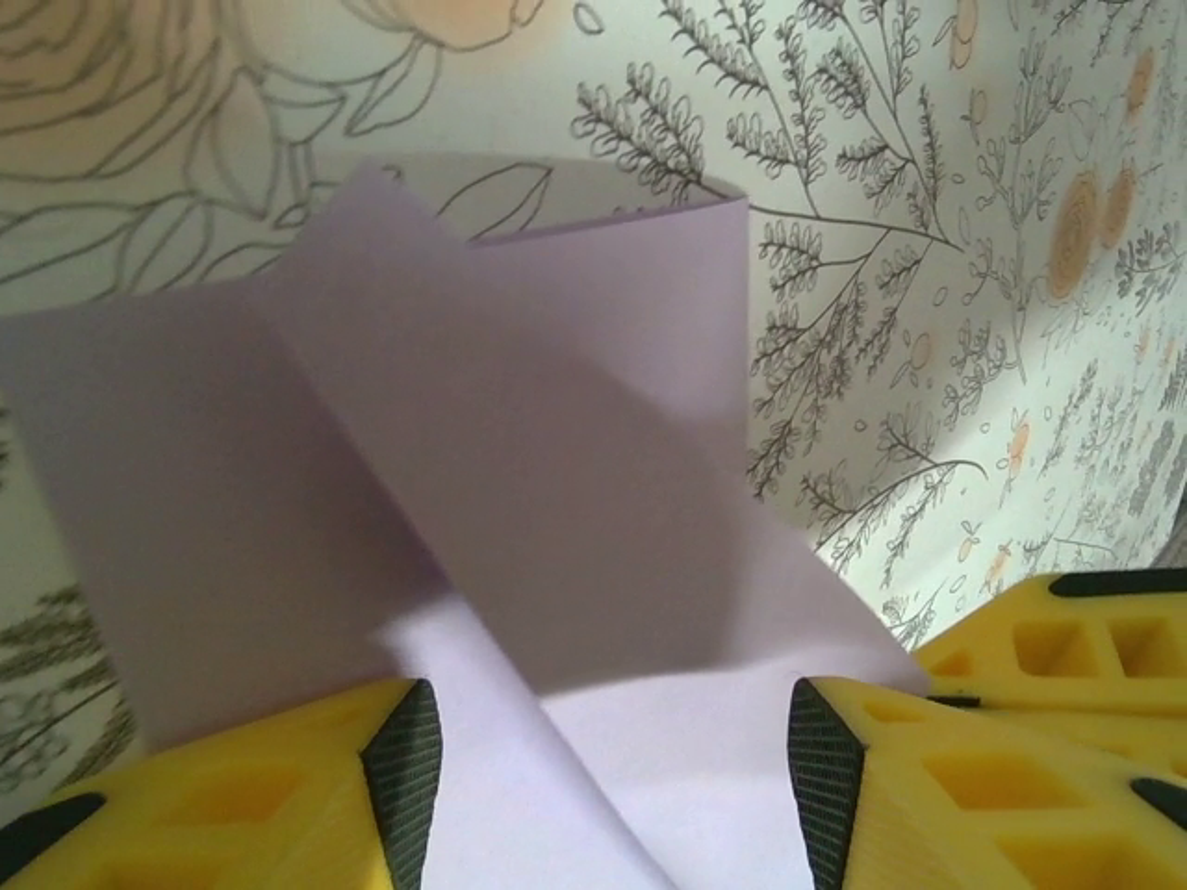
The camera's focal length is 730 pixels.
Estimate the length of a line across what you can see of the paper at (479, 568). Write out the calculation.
Actual size ~ 9.6 cm
Edges: (132, 698), (738, 473)
Size in pixels = sqrt((738 - 132)**2 + (698 - 473)**2) = 646 px
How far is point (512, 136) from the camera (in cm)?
8.5
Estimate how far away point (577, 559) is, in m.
0.108
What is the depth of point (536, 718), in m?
0.112
